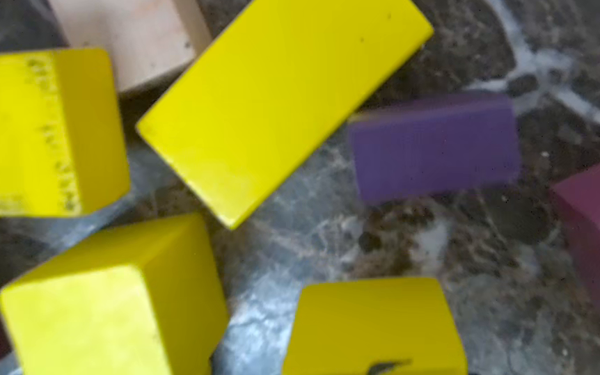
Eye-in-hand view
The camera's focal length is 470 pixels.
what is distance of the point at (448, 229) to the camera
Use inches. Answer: 4.5 inches
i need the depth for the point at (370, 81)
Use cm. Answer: 9.5 centimeters
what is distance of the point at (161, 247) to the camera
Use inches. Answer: 4.2 inches
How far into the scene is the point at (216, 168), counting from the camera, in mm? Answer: 106 millimeters
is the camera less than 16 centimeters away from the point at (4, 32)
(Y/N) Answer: Y
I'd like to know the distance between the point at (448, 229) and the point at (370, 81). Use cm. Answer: 4.3 centimeters
